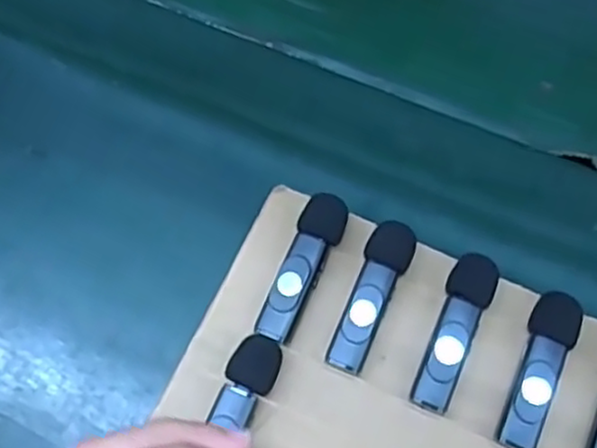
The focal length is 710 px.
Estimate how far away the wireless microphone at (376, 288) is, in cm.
29.4
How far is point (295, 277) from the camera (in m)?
0.289
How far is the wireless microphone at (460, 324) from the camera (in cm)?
28.9
